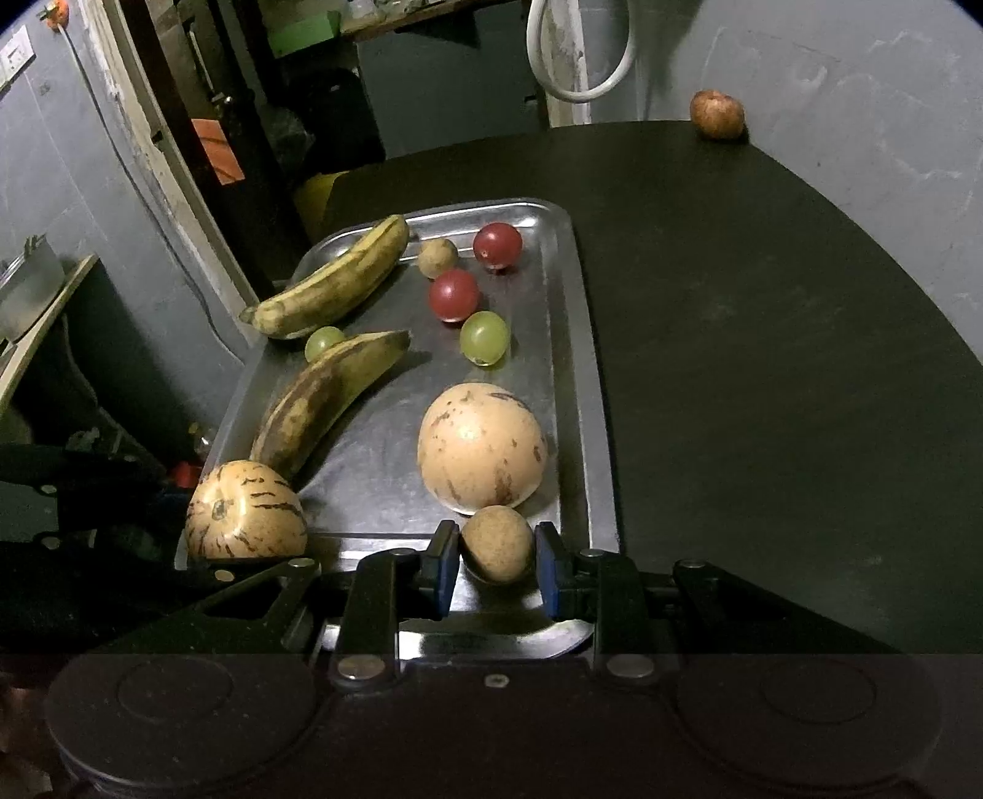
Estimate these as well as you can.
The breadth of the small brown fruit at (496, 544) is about 2.1 centimetres.
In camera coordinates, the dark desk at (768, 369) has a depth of 21.9 centimetres.
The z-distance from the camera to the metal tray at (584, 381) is 21.1 centimetres.
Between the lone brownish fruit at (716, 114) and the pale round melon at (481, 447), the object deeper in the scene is the lone brownish fruit.
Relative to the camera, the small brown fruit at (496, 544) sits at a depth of 13.0 centimetres.
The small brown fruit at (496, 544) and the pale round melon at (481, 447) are 4.3 centimetres apart.
